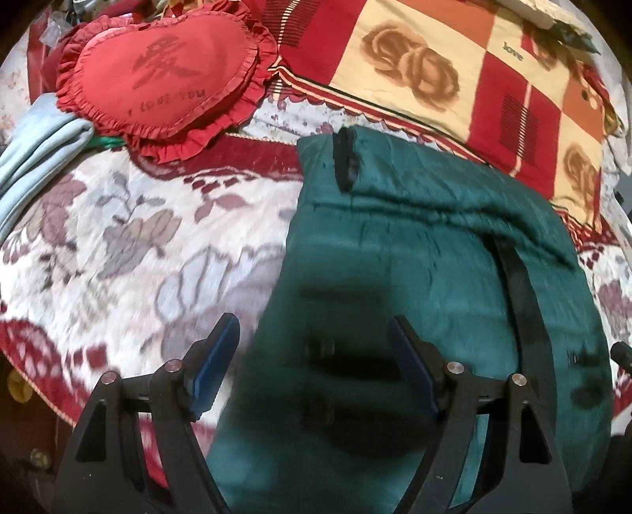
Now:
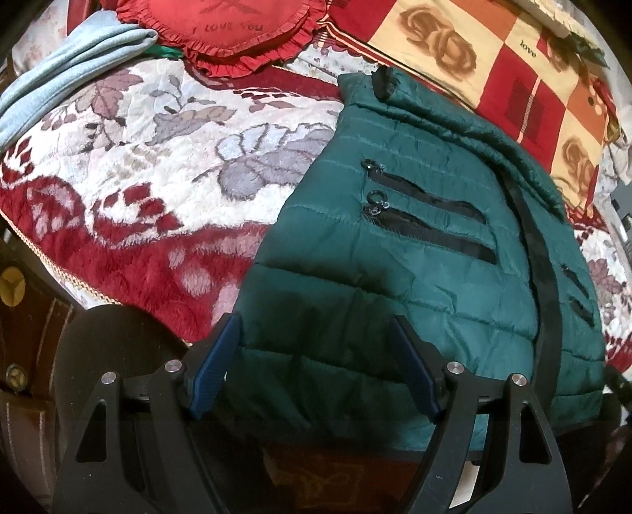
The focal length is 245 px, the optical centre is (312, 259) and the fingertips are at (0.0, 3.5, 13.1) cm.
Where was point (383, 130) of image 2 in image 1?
[345, 250]
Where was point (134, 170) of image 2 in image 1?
[90, 323]
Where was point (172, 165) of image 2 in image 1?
[120, 324]
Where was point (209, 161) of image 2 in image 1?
[151, 322]
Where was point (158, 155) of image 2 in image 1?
[108, 302]
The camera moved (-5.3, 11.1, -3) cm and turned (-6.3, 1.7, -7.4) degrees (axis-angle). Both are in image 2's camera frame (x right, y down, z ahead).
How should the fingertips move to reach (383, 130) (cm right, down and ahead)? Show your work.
In image 1: (345, 250)
Lens distortion: too large to triangulate
Estimated depth ≈ 21.7 cm
Right of the camera ≈ 7.2 cm
Down from the camera ≈ -13.1 cm
From the fingertips = (right, down, depth) - fingertips = (7.2, -13.1, 21.7) - (0.0, 3.5, 13.1) = (7.2, -16.6, 8.6) cm
Would closing now pinch that exact spot? no
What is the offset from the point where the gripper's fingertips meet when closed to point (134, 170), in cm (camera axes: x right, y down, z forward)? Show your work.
In image 1: (90, 323)
Lens distortion: too large to triangulate
Estimated depth ≈ 19.8 cm
Right of the camera ≈ -19.1 cm
Down from the camera ≈ -9.5 cm
From the fingertips = (right, down, depth) - fingertips = (-19.1, -9.5, 19.8) - (0.0, 3.5, 13.1) = (-19.1, -13.0, 6.7) cm
Would closing now pinch that exact spot? no
